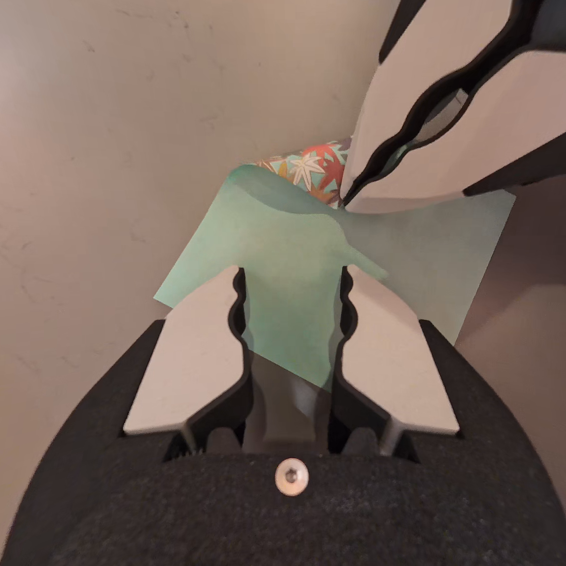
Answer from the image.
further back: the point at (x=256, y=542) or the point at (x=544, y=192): the point at (x=544, y=192)
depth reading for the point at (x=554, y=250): 0.153 m
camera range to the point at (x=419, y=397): 0.064 m
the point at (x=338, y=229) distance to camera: 0.153 m
